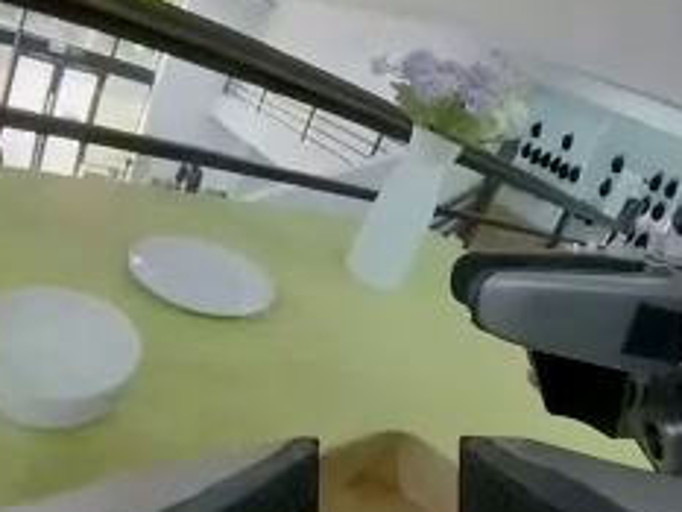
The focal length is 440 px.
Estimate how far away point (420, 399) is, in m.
0.414
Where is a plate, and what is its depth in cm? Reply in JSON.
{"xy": [194, 273], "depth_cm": 43.1}
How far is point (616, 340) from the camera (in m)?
0.147
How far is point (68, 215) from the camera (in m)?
0.418
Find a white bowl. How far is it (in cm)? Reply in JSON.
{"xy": [51, 352], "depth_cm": 21.2}
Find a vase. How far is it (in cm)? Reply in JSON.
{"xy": [396, 223], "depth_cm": 62.3}
